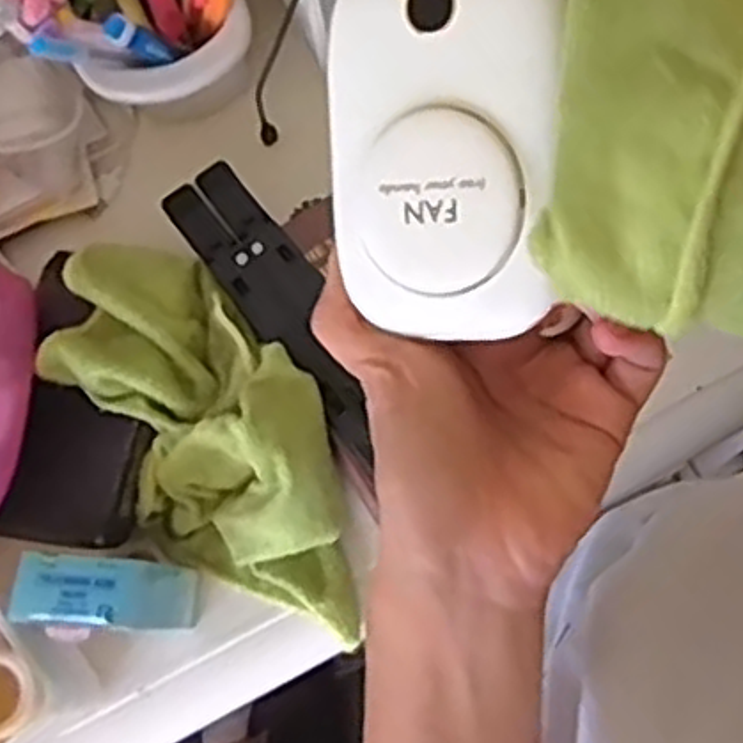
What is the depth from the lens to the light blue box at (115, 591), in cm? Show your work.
Opposite edges: (12, 587), (199, 598)
True size parallel to the image plane ≈ 9.6 cm
Size in the image = √((199 - 12)² + (598 - 587)²) = 187 px
Focal length ≈ 1040 px
Depth = focal length × true size / size in the image = 1040 × 9.6 / 187 = 53.4 cm
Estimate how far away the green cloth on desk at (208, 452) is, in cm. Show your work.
Opposite edges: (88, 247), (355, 647)
True size parallel to the image plane ≈ 25.7 cm
Size in the image = √((355 - 88)² + (647 - 247)²) = 481 px
Depth = focal length × true size / size in the image = 1040 × 25.7 / 481 = 55.6 cm
